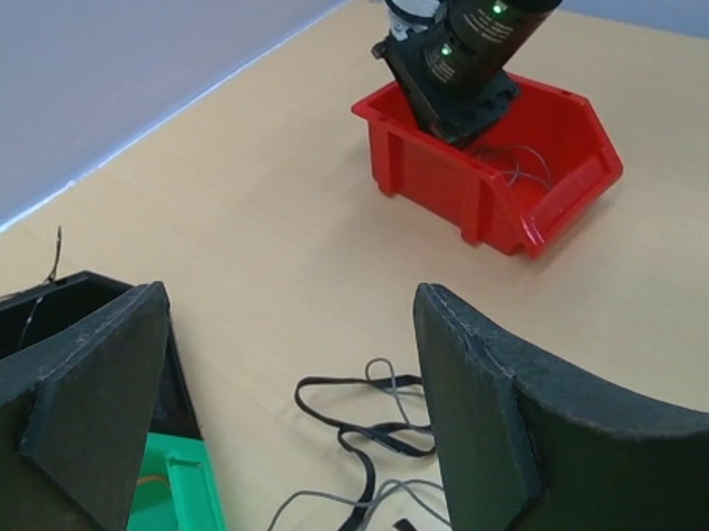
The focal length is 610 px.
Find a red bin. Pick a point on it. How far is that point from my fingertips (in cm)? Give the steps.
Where the fingertips would meet: at (289, 294), depth ~ 14.9 cm
Red bin: at (525, 180), depth ~ 51.8 cm
Ahead = object depth - fingertip depth = 51.8 - 14.9 = 36.9 cm
Right of the fingertips ~ 18.6 cm
Down from the fingertips ~ -5.6 cm
Distance = sqrt(ahead**2 + right**2 + down**2) = sqrt(36.9**2 + 18.6**2 + (-5.6)**2) = 41.7 cm
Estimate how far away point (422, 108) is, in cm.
45.8
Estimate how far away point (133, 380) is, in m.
0.122
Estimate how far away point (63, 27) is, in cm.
54.8
